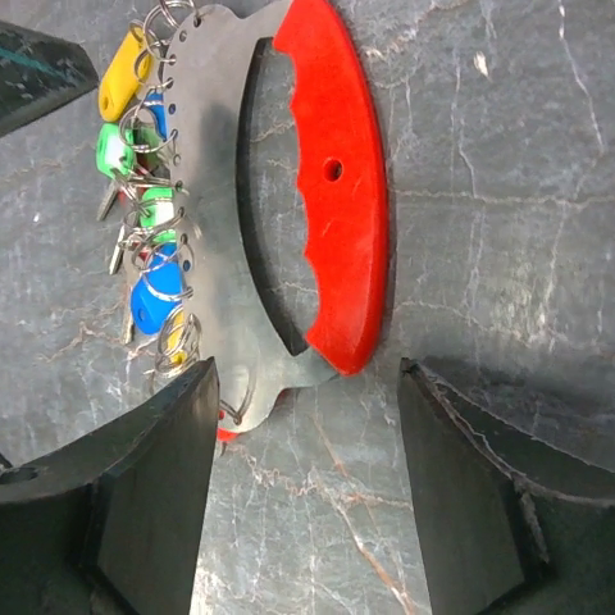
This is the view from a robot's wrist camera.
> Which is closer to the gripper's jaws: the yellow key @ (123, 80), or the red grip?
red grip
